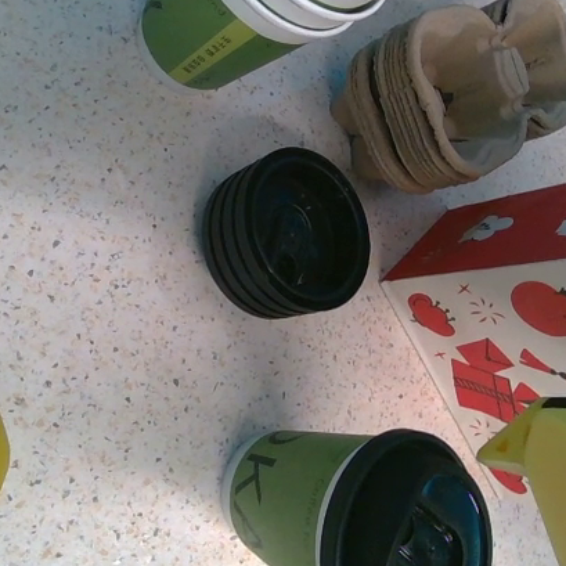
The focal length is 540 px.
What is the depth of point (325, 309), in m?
0.285
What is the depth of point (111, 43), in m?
0.302
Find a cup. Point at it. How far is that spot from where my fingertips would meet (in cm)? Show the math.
Where the fingertips would meet: pixel (264, 433), depth: about 9.3 cm
Cup: pixel (323, 500), depth: about 21.5 cm
Forward = object depth - fingertip depth = 21.5 - 9.3 = 12.2 cm
Right of the fingertips: about 2.5 cm
Down from the fingertips: about 7.2 cm
Distance = sqrt(forward^2 + right^2 + down^2) = sqrt(12.2^2 + 2.5^2 + 7.2^2) = 14.4 cm
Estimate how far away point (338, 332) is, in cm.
36.2
